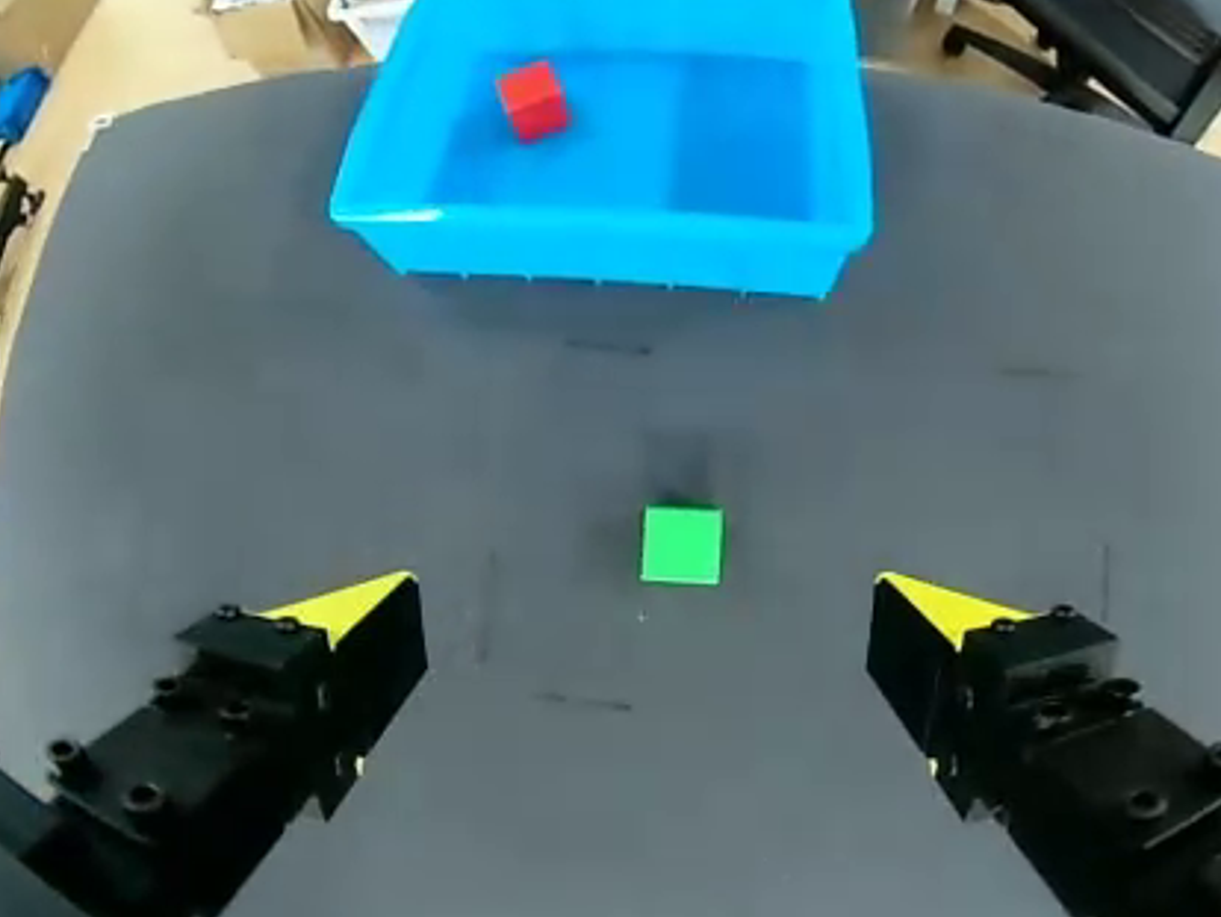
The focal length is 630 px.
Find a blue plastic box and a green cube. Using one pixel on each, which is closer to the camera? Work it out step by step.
Blue plastic box: pixel (712, 163), depth ≈ 30.8 cm
Green cube: pixel (679, 535), depth ≈ 23.2 cm
Comparison: 23.2 < 30.8
Answer: green cube
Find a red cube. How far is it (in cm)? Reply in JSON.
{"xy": [535, 104], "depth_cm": 29.1}
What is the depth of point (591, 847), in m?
0.22
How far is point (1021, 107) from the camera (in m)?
0.32
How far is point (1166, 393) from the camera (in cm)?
26.6
